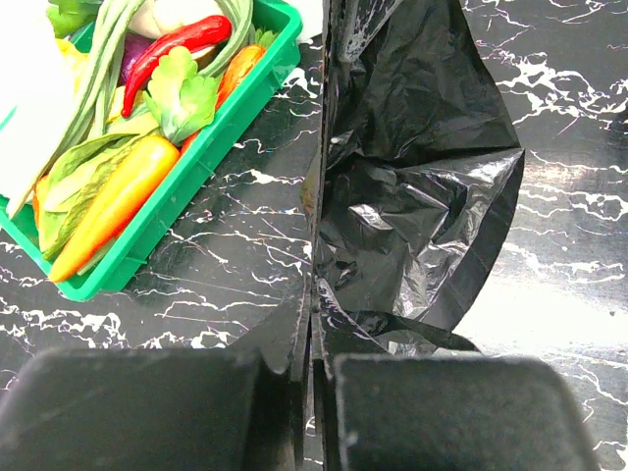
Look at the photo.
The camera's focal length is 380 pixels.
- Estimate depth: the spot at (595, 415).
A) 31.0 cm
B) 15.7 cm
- A
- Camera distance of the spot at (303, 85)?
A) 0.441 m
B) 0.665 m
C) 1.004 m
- A
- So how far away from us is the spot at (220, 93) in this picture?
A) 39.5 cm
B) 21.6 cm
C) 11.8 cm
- A
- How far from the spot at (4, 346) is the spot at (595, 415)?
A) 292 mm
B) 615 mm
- B
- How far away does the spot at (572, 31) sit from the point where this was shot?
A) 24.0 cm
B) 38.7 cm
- B
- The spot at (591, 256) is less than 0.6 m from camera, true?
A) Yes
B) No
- A
